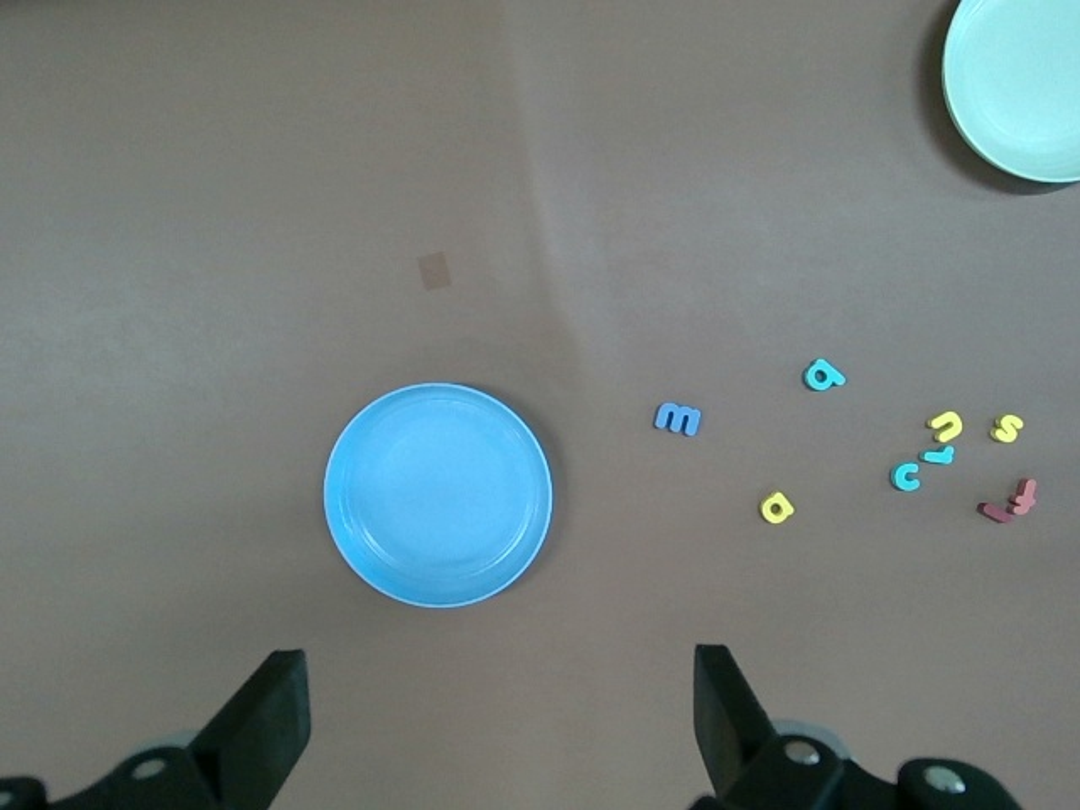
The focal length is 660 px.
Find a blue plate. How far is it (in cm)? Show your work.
Pixel: (437, 495)
Endpoints: (324, 496), (552, 496)
Span in the image = 552 − 324 = 228 px
True span ≈ 19.8 cm
Depth = focal length × true span ÷ span in the image = 660 × 19.8 ÷ 228 = 57.3 cm
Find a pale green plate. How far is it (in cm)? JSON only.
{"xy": [1020, 85], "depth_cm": 54.9}
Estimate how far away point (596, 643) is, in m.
0.60
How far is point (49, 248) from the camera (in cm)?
57.3
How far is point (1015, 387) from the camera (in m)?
0.58
